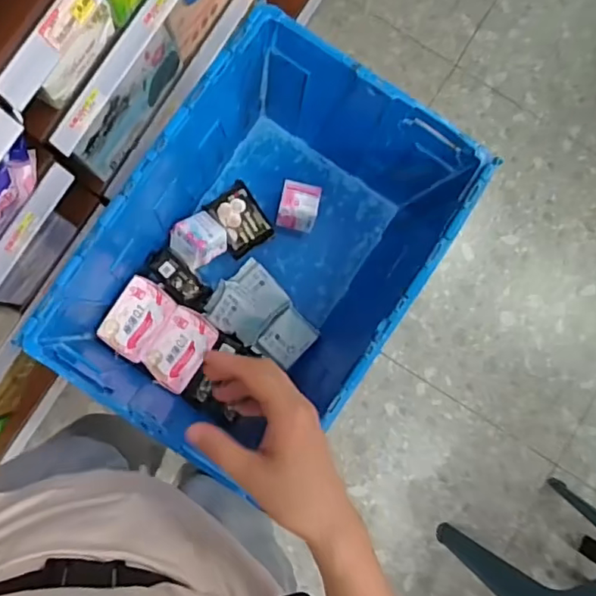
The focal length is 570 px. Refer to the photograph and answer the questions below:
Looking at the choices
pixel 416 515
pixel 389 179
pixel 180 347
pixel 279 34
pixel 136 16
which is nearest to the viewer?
pixel 136 16

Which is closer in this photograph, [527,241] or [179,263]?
[179,263]

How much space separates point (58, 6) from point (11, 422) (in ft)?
3.320

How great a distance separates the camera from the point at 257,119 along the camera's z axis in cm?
106.9

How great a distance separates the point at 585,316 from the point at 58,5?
4.845 ft

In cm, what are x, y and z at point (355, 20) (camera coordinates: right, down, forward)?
(15.9, -80.3, 163.7)

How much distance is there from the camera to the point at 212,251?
987 millimetres

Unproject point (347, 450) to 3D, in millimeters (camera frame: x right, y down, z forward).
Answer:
(126, 410, 1560)

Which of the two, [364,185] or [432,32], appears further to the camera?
[432,32]

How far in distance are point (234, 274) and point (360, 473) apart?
2.575 feet

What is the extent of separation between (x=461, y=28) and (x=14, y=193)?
144.0 cm

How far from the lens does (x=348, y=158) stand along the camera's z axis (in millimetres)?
1062

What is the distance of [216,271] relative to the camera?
40.93 inches

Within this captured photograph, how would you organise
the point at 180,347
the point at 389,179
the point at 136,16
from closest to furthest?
the point at 136,16 → the point at 180,347 → the point at 389,179

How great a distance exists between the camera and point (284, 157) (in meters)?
1.091

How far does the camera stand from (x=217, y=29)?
1.082m

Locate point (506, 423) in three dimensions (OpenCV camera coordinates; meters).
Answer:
(0.554, 0.337, 1.587)

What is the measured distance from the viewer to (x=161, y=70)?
974mm

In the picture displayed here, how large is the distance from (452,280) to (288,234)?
712 mm

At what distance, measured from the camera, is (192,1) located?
91.7 cm

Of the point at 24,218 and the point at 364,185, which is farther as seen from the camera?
the point at 364,185

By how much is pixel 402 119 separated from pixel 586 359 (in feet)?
3.384

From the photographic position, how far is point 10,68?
0.553 metres
